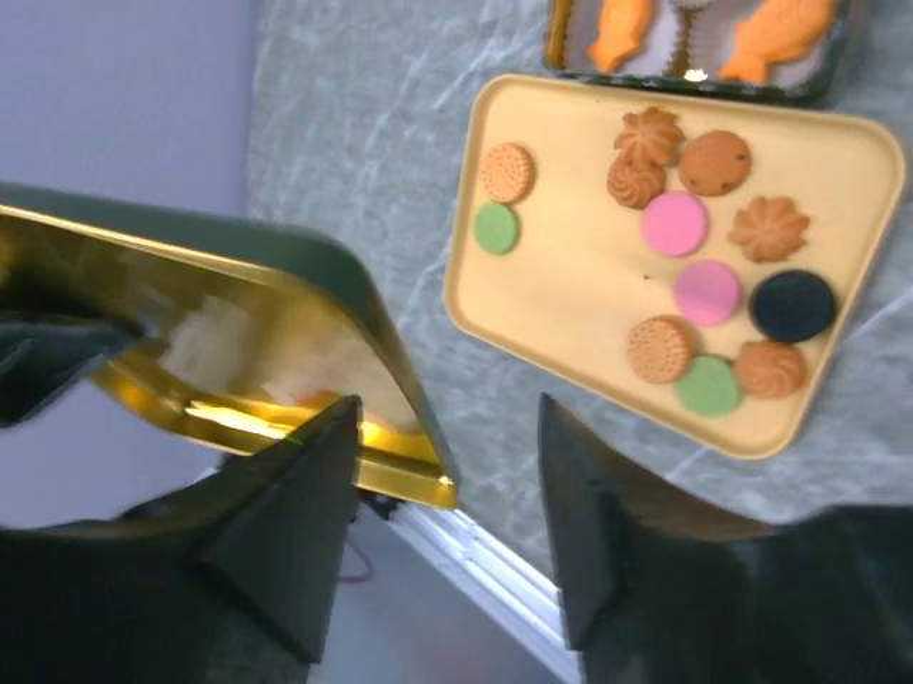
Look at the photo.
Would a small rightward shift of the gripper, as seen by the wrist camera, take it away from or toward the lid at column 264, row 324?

Away from.

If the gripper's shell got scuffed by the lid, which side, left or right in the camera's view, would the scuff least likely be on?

Right.

